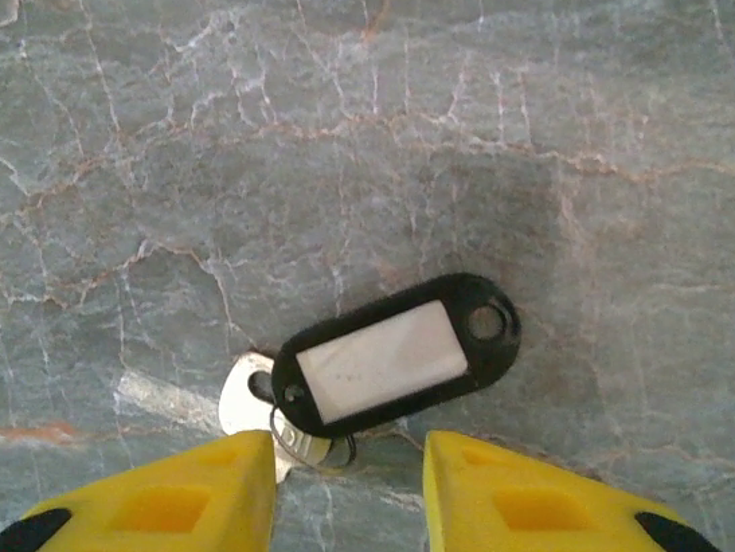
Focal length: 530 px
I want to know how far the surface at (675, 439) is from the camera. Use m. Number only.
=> 0.094
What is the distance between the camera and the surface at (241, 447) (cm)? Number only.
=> 8.2
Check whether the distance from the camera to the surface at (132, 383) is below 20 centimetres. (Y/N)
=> Y
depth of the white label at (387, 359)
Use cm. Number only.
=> 9.8
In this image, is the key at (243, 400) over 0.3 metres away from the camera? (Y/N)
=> N
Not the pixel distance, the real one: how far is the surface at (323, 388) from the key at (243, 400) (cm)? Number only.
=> 1.9
